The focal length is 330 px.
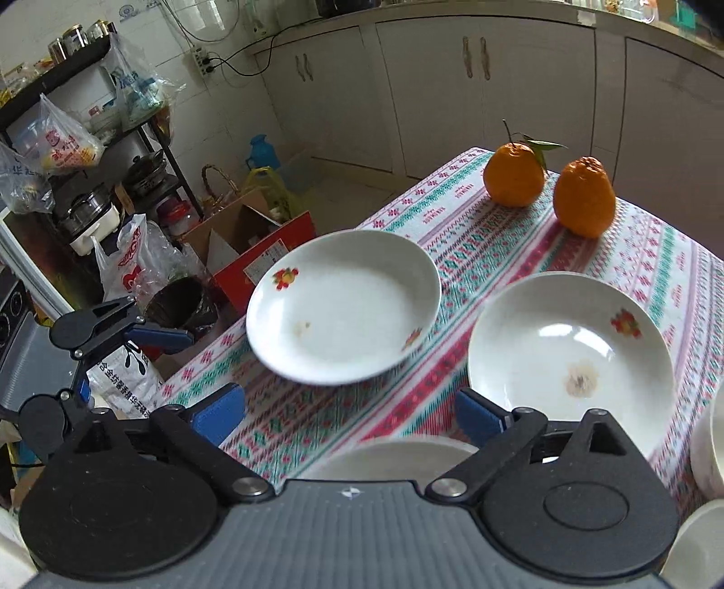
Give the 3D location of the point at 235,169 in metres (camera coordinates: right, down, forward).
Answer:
(-0.623, -0.764, 1.629)

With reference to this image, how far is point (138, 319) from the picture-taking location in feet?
0.795

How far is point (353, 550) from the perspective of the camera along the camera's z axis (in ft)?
0.129

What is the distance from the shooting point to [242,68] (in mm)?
1361

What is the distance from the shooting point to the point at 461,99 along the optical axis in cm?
92.1

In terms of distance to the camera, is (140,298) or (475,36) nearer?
(475,36)

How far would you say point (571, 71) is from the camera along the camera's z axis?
0.587m

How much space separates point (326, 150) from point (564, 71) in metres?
1.256

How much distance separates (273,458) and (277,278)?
18.4 centimetres

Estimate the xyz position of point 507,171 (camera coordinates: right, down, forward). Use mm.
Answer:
(185, -164, 343)

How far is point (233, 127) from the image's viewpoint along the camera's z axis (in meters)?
1.516

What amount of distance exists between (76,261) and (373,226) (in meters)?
1.248

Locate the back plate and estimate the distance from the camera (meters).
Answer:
(569, 349), 0.248 meters

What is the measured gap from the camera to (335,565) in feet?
0.119

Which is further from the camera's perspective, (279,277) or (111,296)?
(111,296)

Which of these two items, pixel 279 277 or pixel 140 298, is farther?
pixel 140 298

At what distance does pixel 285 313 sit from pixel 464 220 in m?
0.239

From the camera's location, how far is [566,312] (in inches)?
10.23

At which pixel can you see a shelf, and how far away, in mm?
[112, 181], 1210 mm
